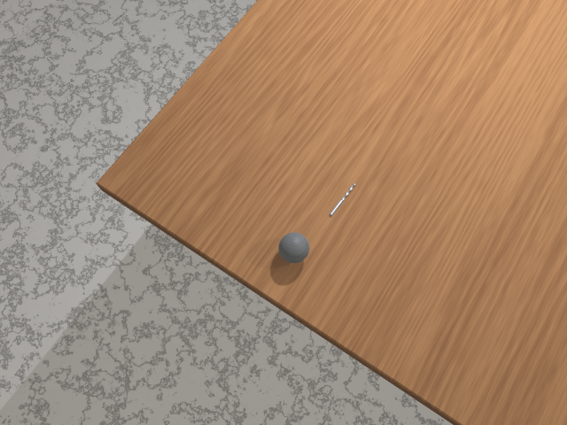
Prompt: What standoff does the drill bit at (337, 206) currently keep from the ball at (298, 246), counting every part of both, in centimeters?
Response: 6

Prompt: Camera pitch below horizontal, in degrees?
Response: 69

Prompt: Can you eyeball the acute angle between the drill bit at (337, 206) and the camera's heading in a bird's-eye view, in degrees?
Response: 36

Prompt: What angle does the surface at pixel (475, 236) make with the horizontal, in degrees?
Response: 0

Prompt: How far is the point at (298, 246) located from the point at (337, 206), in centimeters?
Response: 9

